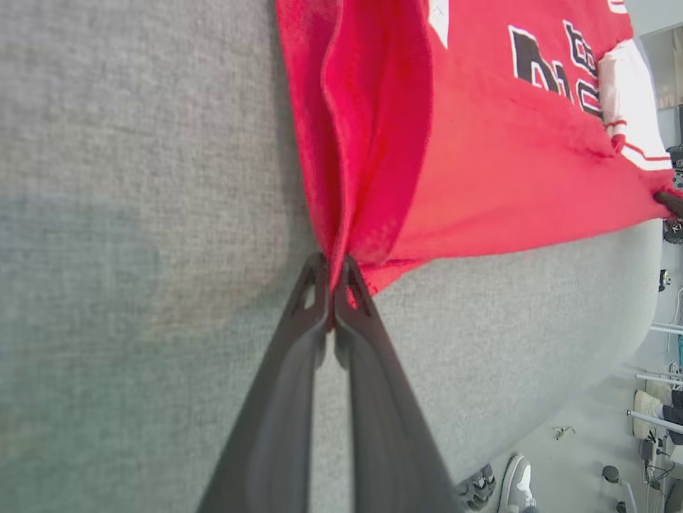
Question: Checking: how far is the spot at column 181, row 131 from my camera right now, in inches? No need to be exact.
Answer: About 3 inches from the camera.

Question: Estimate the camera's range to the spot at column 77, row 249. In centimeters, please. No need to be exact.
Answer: About 7 centimeters.

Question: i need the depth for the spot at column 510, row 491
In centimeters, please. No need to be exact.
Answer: The camera is 97 centimeters from the spot at column 510, row 491.

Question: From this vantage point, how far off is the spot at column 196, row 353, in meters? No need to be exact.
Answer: It's about 0.09 meters away.

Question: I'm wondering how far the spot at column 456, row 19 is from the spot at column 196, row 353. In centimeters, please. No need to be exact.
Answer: 18 centimeters or so.

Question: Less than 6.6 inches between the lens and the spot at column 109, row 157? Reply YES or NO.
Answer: YES.

